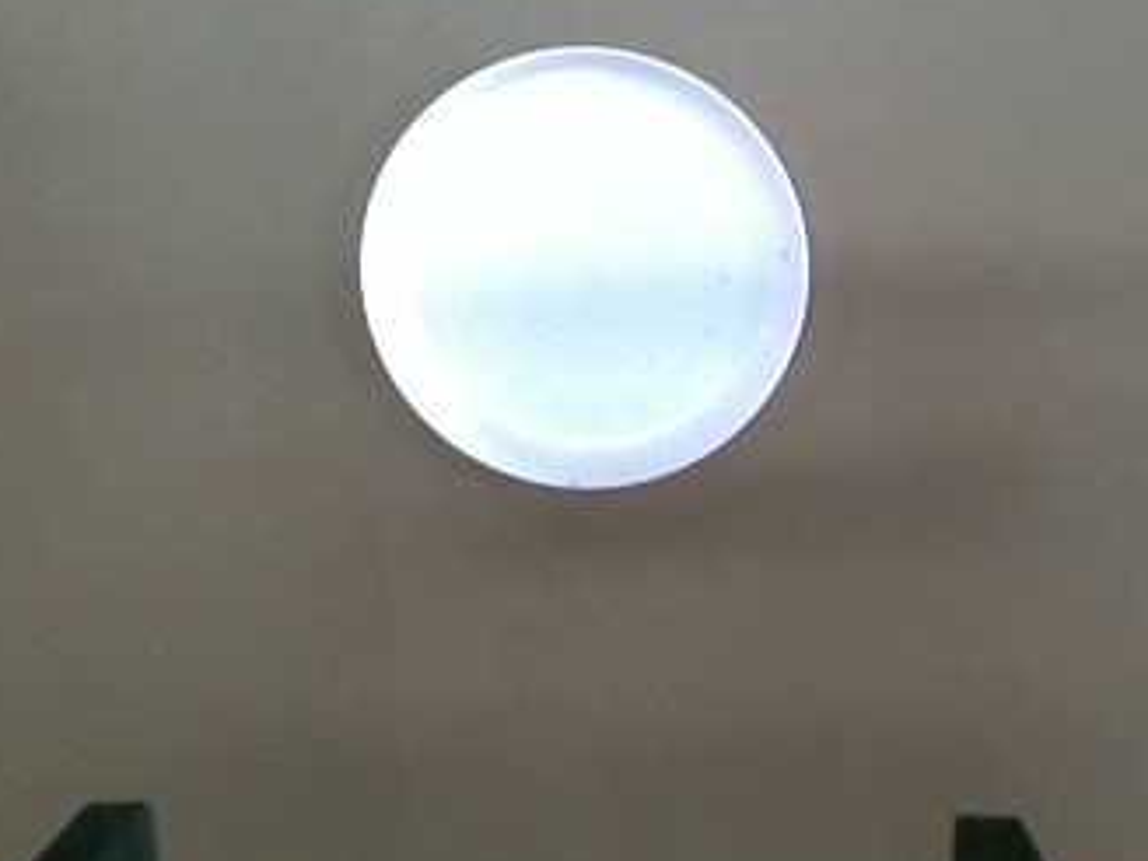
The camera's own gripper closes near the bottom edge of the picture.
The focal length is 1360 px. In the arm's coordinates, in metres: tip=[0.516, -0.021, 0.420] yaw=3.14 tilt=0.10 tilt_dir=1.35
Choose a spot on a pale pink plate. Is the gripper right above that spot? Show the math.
Pale pink plate: pixel (586, 264)
Spot straight below the gripper: (640, 286)
Error right in the picture: about -0.023 m
Error up in the picture: about 0.010 m
Picture right, in the arm's axes = (cos(yaw), sin(yaw)) = (cos(3.14), sin(3.14)) = (-1.000, 0.002)
Picture up, in the arm's axes = (-sin(yaw), cos(yaw)) = (-0.002, -1.000)
Move = error right * picture right + error up * picture up = -0.023 * (-1.000, 0.002) + 0.010 * (-0.002, -1.000) = (0.023, -0.010) m
Target = tip + move = (0.516, -0.021) + (0.023, -0.010) = (0.539, -0.031) m
Distance to move = sqrt(0.023^2 + (-0.010)^2) = 0.025 m
Lined up (within 0.02 m)? 0.025 >= 0.02, so no
